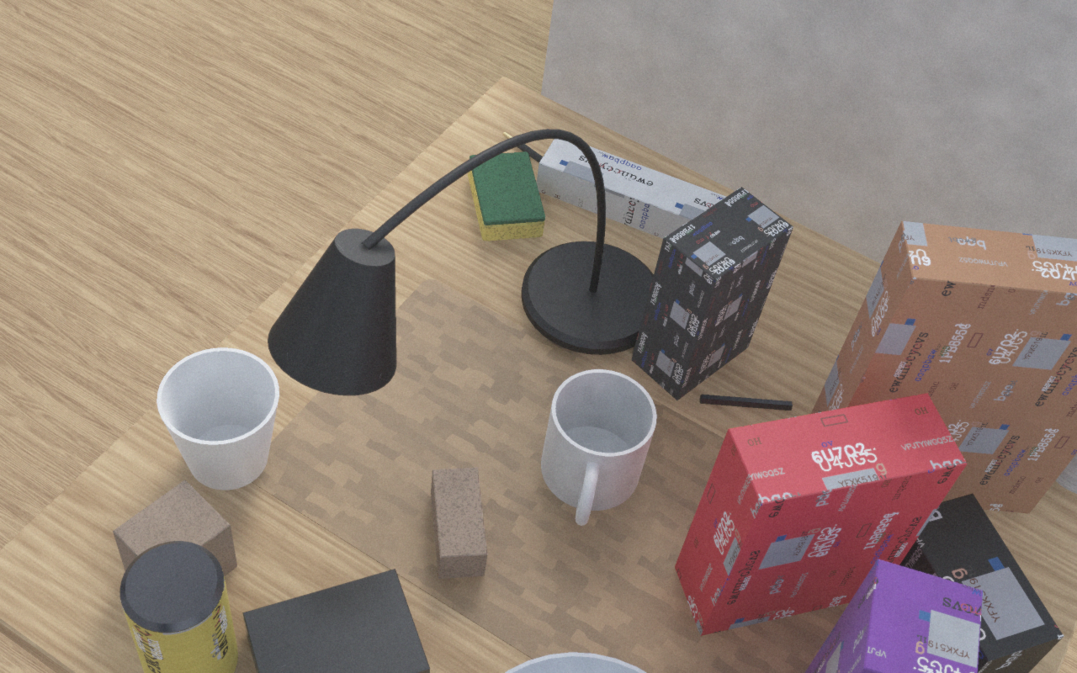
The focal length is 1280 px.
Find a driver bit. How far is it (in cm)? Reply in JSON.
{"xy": [745, 402], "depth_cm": 111.4}
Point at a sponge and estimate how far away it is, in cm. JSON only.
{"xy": [506, 198], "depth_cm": 120.9}
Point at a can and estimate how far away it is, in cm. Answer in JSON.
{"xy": [179, 610], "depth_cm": 81.8}
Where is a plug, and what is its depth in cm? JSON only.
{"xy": [527, 149], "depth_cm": 128.5}
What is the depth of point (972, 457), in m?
1.016
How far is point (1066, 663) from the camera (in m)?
2.046
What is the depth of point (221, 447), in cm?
94.6
